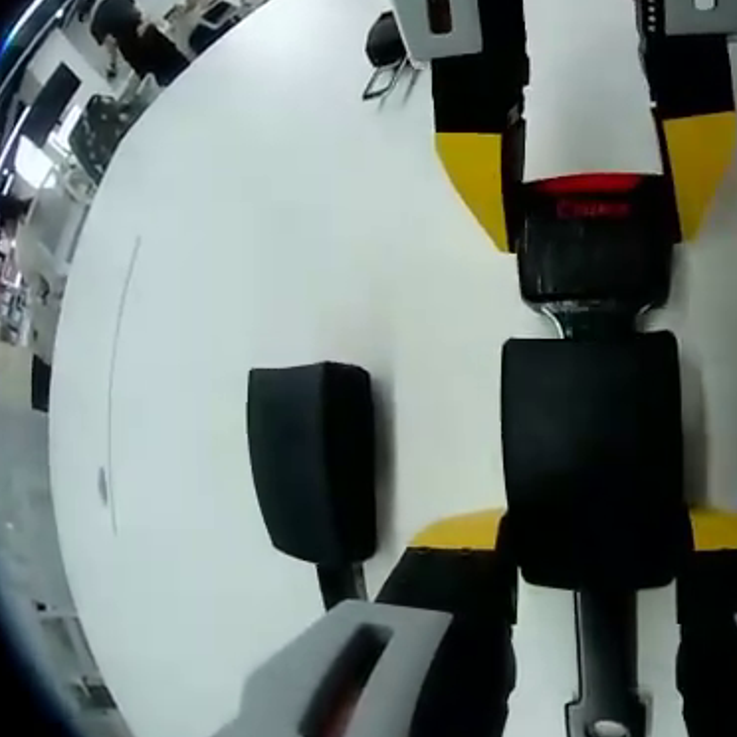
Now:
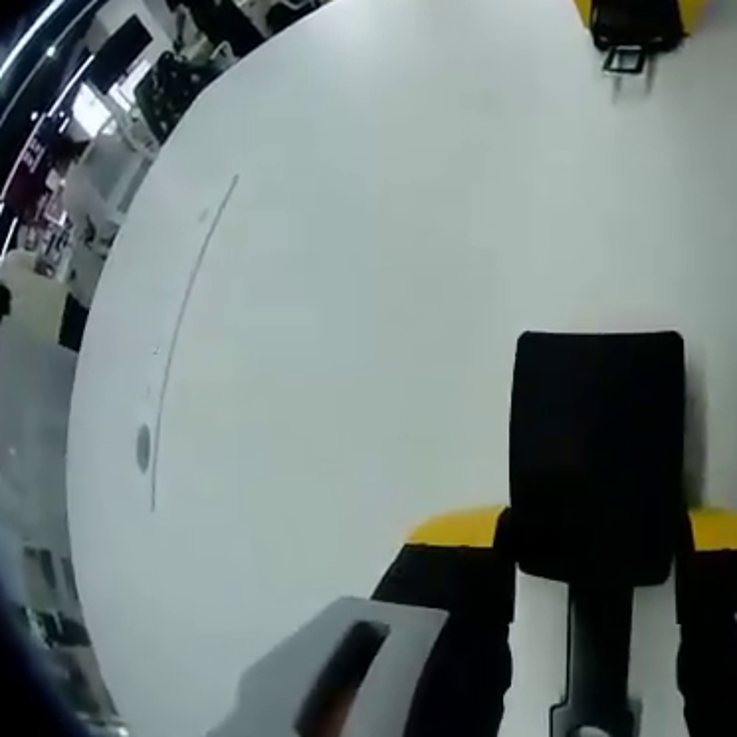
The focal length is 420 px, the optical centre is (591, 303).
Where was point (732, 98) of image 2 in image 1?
hidden
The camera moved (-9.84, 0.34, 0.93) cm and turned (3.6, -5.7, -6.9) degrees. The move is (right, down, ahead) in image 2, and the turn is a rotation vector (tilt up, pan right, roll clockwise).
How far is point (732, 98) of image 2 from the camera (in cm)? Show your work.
Same point in image 1: hidden, so can't triangulate
Depth by eye: about 19.1 cm
